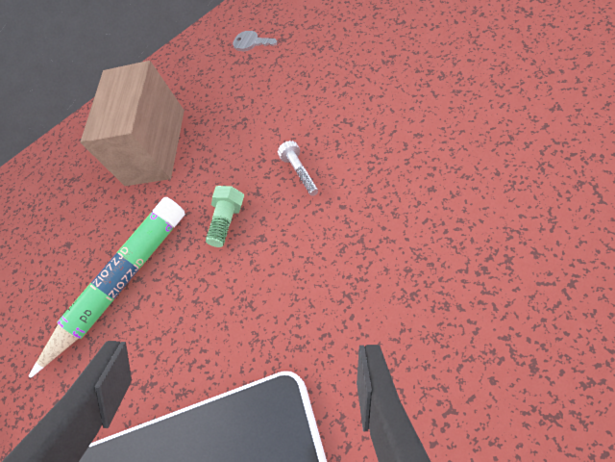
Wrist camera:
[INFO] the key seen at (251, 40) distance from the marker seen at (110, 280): 22.3 cm
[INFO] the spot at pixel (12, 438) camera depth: 28.0 cm
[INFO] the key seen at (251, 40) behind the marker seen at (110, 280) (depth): 9.8 cm
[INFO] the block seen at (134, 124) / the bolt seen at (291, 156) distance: 10.2 cm
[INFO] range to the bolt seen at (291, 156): 31.5 cm
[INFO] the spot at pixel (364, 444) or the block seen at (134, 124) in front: The spot at pixel (364, 444)
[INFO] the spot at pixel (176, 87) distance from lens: 39.7 cm
